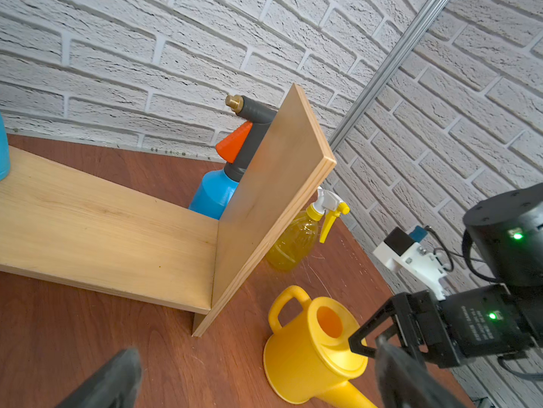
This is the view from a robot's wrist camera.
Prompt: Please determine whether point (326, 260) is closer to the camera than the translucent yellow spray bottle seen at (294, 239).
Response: No

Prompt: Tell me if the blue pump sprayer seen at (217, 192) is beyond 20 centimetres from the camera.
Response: Yes

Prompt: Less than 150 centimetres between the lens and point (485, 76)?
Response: Yes

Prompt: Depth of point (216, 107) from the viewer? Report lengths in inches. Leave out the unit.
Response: 23.3

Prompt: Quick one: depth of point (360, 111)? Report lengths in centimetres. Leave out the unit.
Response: 80.1

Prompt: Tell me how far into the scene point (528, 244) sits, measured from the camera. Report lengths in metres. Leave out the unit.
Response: 0.197

